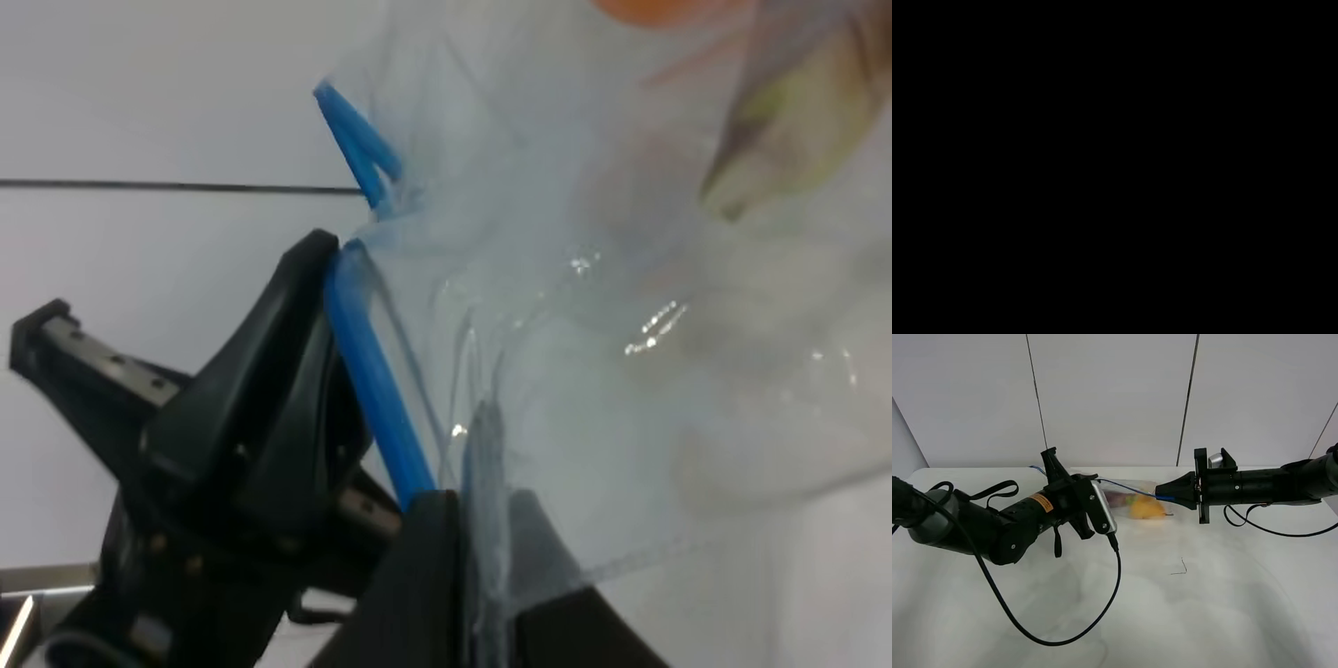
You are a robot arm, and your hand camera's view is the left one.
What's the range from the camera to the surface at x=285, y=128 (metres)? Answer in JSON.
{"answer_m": 0.317}
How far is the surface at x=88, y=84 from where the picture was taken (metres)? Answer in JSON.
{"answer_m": 0.313}
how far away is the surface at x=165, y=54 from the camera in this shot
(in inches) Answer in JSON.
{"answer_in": 12.4}
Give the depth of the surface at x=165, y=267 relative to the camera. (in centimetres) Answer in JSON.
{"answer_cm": 31.5}
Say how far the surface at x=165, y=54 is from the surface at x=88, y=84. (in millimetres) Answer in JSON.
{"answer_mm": 36}
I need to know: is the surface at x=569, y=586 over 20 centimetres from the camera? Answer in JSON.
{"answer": false}
